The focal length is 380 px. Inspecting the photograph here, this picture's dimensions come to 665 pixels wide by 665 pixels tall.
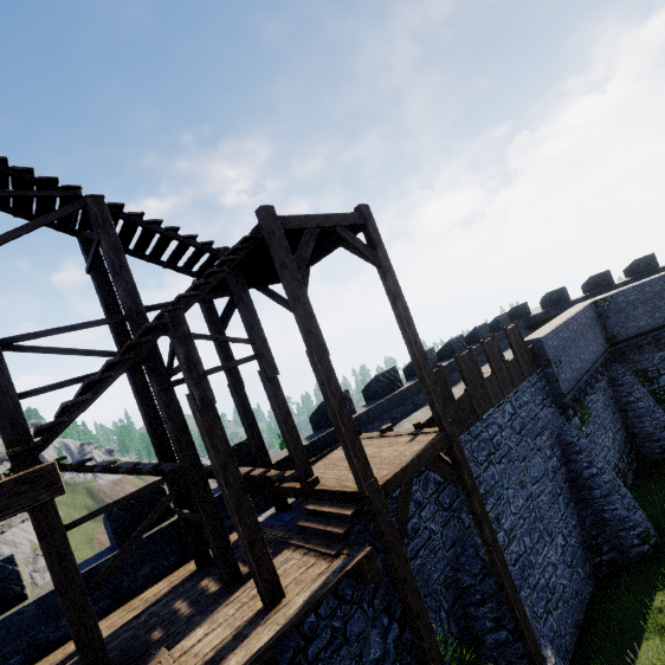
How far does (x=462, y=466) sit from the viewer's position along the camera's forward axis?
9148 mm

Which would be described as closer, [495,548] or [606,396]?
[495,548]

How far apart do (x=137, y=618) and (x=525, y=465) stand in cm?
1223

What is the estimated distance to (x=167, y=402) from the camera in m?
7.40

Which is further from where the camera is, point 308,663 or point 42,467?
point 308,663

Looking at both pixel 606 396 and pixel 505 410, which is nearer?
pixel 505 410

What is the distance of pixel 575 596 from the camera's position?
12983mm

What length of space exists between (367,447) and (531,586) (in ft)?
23.2

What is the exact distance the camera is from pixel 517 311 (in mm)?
25174

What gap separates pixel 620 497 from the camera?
14.4 metres

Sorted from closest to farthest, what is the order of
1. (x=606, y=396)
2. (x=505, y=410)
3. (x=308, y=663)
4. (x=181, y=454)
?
(x=308, y=663), (x=181, y=454), (x=505, y=410), (x=606, y=396)

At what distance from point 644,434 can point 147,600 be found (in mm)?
23431

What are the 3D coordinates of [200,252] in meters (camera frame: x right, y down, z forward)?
(-3.23, -1.94, 9.31)

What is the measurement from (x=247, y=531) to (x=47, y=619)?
201 inches

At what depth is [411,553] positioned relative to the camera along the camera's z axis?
904 cm

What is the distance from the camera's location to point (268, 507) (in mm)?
10776

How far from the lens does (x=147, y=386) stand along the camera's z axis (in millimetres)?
8672

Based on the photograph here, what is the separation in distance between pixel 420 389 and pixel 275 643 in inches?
478

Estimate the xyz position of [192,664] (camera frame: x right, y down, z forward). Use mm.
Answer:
(-2049, 4854, 5435)

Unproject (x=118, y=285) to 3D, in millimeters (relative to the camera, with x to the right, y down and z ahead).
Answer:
(-4194, -908, 7453)

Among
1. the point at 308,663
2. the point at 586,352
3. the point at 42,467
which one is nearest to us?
the point at 42,467

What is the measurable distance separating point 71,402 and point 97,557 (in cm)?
573

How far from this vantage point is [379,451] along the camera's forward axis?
32.1 feet
